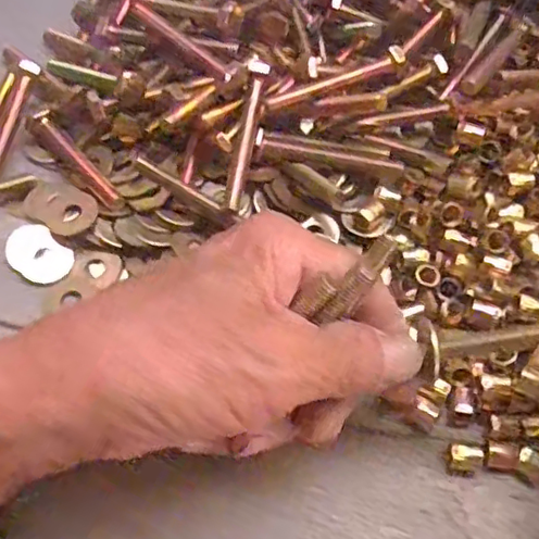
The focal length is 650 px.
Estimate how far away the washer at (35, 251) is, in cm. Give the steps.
Endpoints: (11, 232), (63, 279)
True size: about 2.8 cm
Size in the image = sqrt((63 - 11)^2 + (279 - 232)^2) = 70 px
Distance = focal length * true size / size in the image = 650 * 2.8 / 70 = 26.0 cm
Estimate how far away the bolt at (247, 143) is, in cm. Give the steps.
Endpoints: (259, 59), (229, 209)
True size: about 6.3 cm
Size in the image = sqrt((259 - 229)^2 + (209 - 59)^2) = 153 px
Distance = focal length * true size / size in the image = 650 * 6.3 / 153 = 26.8 cm
